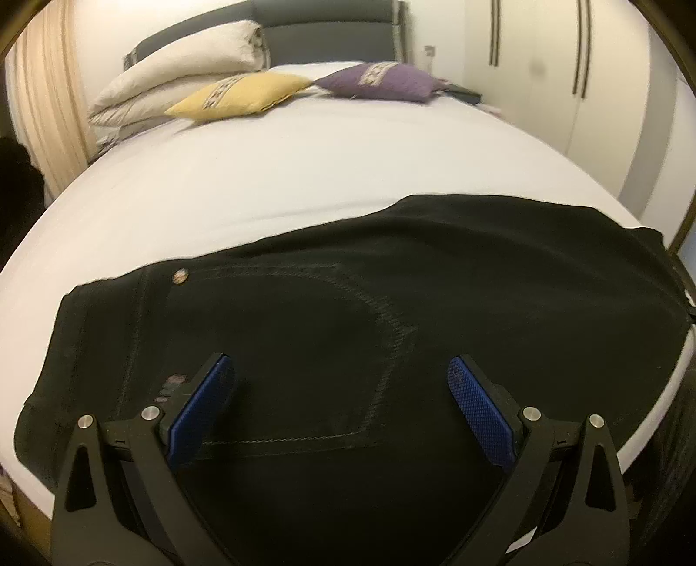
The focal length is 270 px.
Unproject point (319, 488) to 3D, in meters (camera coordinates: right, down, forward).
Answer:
(-0.010, 0.085, 0.087)

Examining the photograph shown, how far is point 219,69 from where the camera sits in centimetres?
86.4

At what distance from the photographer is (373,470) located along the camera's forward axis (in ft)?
0.30

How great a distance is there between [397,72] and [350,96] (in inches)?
7.52

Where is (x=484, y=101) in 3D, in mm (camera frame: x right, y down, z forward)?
(1091, -1394, 1491)

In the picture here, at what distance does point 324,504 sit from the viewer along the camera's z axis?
0.267 ft

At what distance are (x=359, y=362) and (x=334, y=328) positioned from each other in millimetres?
24

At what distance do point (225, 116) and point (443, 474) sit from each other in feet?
3.10

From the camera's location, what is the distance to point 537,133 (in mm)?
1130

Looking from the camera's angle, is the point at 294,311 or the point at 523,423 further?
the point at 294,311

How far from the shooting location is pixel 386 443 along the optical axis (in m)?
0.10

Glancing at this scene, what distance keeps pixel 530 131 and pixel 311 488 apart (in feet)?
6.35

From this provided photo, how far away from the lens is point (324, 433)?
10.6 centimetres

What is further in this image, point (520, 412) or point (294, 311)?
point (294, 311)

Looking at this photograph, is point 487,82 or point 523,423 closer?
point 523,423

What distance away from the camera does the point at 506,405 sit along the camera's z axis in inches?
2.75

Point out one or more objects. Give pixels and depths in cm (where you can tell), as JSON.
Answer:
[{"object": "white bed", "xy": [283, 183]}, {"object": "purple cushion", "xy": [383, 81], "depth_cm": 69.6}, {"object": "black pants", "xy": [392, 331]}, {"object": "yellow cushion", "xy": [244, 94], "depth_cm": 65.5}]

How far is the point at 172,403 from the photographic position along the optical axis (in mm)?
70
